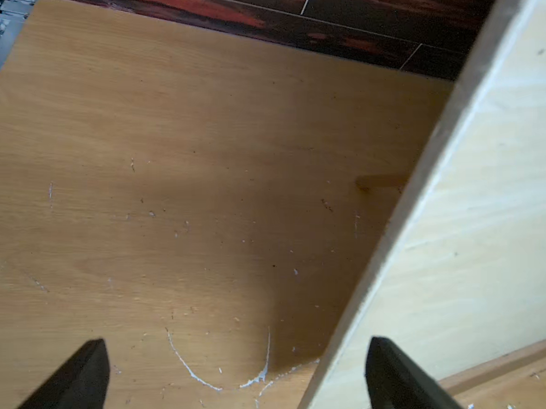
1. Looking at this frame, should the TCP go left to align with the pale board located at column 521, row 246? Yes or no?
no
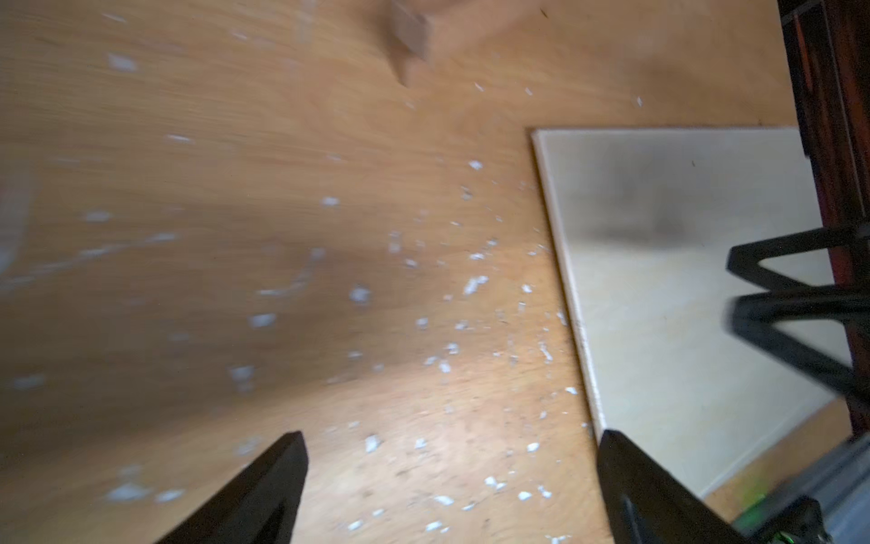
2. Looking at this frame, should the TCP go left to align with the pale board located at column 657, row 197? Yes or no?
no
